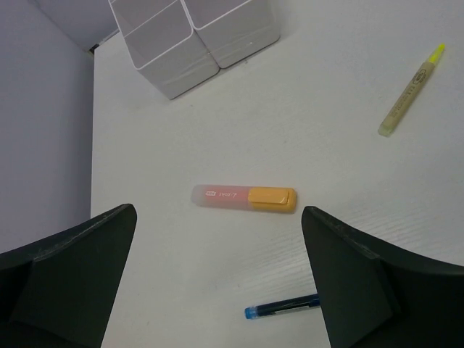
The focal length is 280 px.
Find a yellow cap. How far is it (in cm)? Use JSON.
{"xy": [264, 199], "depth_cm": 26.9}
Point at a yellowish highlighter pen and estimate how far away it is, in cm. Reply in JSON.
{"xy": [404, 101], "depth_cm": 25.3}
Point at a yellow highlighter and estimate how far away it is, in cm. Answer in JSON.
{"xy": [214, 196], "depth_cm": 31.1}
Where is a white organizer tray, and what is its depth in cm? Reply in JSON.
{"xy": [168, 52], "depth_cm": 34.8}
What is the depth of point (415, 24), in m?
0.278
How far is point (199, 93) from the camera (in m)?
0.384
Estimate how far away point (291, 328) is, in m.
0.231
